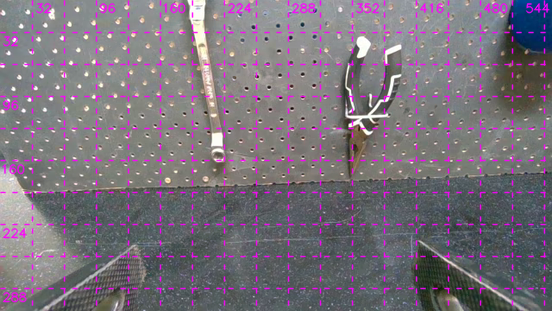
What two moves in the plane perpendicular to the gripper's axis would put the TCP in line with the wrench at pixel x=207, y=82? Left by 8.5 centimeters; up by 0.9 centimeters
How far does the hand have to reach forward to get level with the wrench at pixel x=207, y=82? 23.6 centimeters
